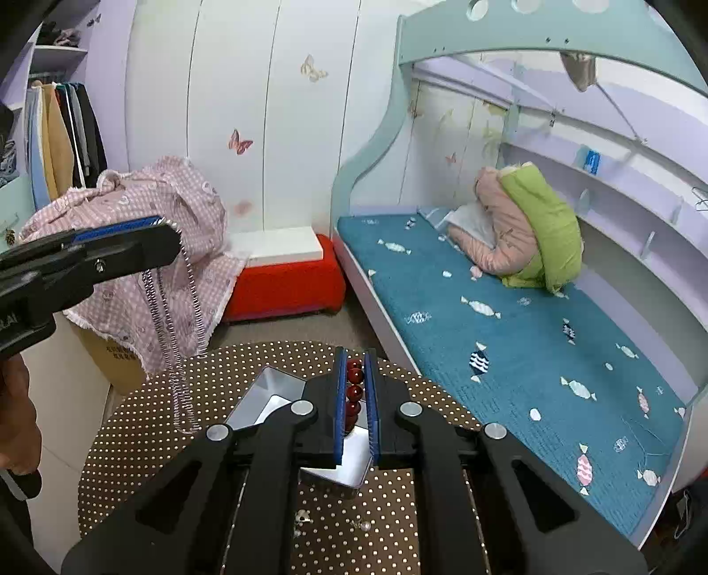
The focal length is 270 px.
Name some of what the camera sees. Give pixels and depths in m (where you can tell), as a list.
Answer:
- pink checked cloth (195,203): 0.926 m
- red stool (283,283): 1.255 m
- silver chain (172,335)
- table (146,424): 0.247 m
- tin (269,398): 0.298 m
- red bead bracelet (354,391)

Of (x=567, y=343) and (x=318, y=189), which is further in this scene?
(x=318, y=189)

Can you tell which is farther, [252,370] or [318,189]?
[318,189]

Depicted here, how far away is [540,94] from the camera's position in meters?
0.914

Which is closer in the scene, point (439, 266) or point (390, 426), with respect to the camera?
point (390, 426)

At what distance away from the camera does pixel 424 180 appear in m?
1.532

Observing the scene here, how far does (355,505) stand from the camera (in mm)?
222

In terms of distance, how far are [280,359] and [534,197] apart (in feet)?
4.060

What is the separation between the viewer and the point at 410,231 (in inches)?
56.28

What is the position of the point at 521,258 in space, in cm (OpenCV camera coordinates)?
(73.3, -13.3, 102.6)

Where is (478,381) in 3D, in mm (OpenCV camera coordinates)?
(357, 267, 692)

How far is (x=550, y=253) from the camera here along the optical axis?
0.964m

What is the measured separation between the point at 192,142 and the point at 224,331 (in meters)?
0.983

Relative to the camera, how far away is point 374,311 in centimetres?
104.5

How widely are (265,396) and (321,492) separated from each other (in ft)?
0.422

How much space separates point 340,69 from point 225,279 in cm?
116.1

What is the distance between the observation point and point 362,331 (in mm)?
1419

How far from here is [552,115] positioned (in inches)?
41.29
